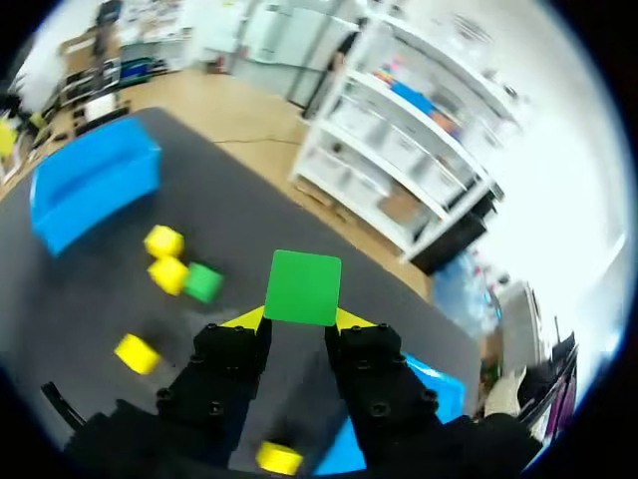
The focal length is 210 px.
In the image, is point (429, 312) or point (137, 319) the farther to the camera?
point (429, 312)

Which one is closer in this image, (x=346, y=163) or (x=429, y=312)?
(x=429, y=312)

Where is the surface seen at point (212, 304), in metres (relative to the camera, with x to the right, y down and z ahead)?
(-0.110, 0.085, 0.222)

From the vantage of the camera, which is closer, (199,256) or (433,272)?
(199,256)

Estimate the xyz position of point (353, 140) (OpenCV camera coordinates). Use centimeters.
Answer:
(29.5, -57.6, 120.2)

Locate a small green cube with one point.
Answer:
[304, 288]

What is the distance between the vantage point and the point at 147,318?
174 millimetres

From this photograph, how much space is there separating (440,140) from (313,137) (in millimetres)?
973

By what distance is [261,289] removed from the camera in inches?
10.24

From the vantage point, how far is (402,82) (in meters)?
1.01

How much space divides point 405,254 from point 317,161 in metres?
0.95

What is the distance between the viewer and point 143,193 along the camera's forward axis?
0.838 ft

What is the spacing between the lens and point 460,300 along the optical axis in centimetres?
112.5

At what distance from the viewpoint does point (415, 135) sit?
1170mm

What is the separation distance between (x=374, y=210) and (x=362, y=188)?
0.24 meters

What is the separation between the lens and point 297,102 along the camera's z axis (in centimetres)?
284.8

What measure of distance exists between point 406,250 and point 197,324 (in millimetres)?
1548

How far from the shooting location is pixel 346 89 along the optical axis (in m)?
1.15
